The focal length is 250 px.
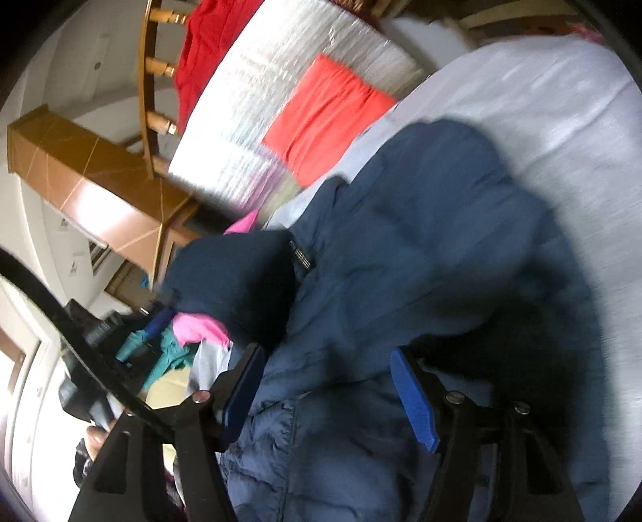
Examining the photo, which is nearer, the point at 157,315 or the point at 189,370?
the point at 157,315

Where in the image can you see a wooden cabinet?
(88,180)

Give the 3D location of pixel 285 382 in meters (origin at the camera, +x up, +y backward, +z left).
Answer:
(-0.097, -0.226, 0.038)

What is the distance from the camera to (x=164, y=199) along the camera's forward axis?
0.961m

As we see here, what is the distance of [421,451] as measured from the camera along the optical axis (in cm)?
10.0

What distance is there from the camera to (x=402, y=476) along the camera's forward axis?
94 millimetres

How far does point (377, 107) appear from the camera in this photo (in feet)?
1.789

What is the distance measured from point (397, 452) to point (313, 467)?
77 millimetres

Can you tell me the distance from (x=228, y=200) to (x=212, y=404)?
1.129 m

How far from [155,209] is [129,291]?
4.308 meters

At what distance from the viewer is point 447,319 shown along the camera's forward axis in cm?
11.9

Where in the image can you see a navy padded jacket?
(421, 261)

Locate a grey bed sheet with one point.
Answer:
[561, 120]

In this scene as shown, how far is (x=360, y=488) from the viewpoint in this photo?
0.347 feet

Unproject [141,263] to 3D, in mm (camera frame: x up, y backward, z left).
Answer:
(105, -1060, 989)

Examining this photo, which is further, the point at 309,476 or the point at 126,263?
the point at 126,263

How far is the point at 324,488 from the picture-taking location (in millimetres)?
127

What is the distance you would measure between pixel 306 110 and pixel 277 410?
0.821 meters

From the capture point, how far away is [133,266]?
408.2cm

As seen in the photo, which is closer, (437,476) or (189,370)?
(437,476)
